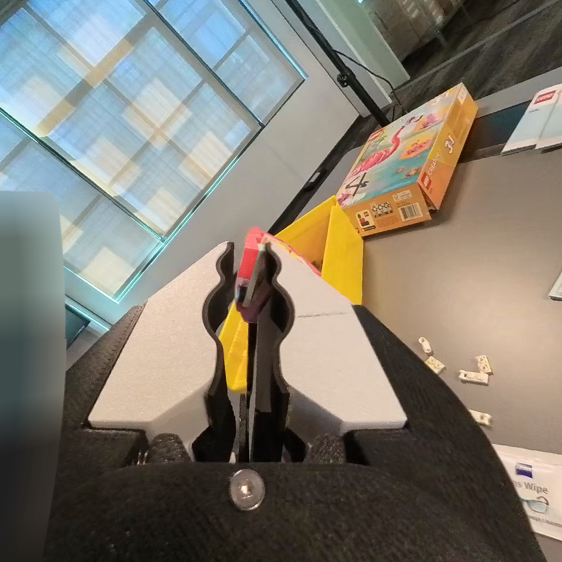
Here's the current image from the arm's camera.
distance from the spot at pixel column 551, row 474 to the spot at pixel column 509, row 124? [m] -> 0.485 meters.
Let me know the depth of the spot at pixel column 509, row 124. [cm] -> 50.6 centimeters.
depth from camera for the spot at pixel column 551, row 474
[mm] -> 235 millimeters.
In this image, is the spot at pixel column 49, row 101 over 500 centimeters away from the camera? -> No.
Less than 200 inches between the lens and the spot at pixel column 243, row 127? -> Yes.
